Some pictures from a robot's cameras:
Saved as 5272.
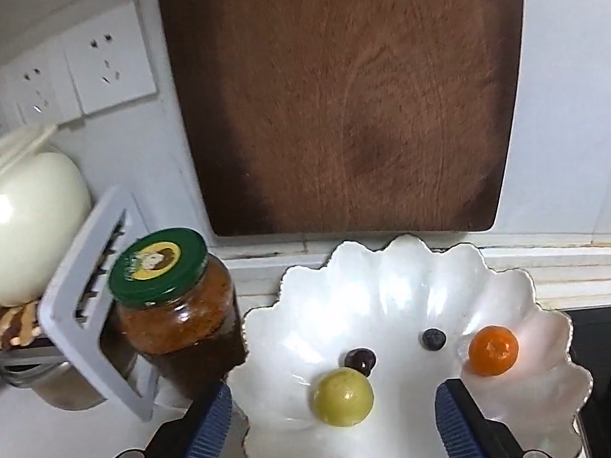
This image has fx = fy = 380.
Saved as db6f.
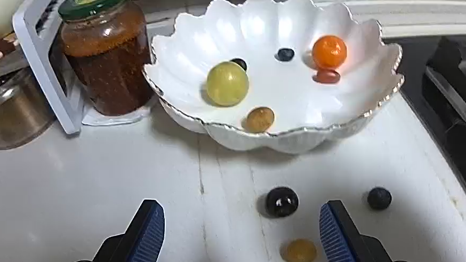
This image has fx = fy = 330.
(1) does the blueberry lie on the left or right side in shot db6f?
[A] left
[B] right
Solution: [B] right
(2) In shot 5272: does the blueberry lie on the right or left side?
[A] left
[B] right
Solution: [B] right
